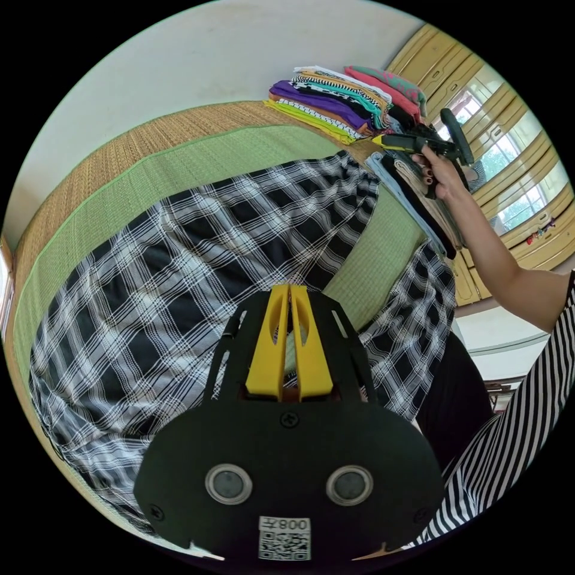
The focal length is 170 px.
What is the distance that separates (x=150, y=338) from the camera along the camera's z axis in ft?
0.444

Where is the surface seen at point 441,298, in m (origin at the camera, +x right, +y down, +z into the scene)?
(0.332, 0.011, 0.280)

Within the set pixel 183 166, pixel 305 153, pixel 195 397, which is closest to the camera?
pixel 195 397

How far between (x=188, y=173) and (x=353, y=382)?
1.088 ft

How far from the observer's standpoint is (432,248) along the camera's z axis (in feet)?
1.013

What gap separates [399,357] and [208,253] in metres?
0.295

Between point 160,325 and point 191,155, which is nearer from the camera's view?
point 160,325

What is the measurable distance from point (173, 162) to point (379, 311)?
1.402 ft

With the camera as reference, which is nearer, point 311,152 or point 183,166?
point 183,166

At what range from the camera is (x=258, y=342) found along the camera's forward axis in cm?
7.8

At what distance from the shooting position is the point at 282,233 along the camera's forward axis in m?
0.214

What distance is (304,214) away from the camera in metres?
0.236

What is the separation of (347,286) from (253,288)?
0.412 ft

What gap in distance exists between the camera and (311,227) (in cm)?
23.1

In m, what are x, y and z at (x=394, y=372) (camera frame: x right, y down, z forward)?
(0.150, 0.114, 0.200)

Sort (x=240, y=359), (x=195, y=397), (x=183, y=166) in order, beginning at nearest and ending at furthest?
(x=240, y=359) → (x=195, y=397) → (x=183, y=166)

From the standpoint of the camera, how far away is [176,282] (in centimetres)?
15.9

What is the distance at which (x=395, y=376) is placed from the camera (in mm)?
199

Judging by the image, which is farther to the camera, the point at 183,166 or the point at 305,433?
the point at 183,166

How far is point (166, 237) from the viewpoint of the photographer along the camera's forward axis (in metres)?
0.165

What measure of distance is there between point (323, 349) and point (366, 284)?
0.625 ft

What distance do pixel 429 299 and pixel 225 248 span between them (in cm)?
36.1

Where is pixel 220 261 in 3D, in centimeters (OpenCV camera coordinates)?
(-7.8, -3.6, 17.9)
